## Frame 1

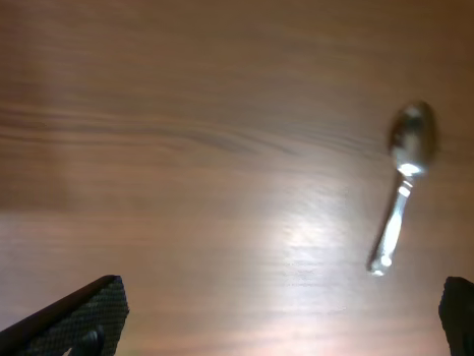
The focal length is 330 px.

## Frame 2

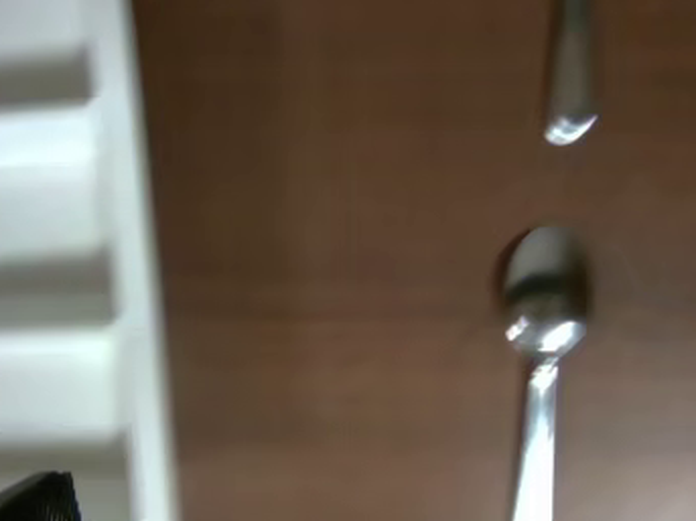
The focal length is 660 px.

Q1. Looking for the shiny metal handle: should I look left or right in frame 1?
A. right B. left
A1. A

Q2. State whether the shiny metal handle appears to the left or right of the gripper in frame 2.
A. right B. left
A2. A

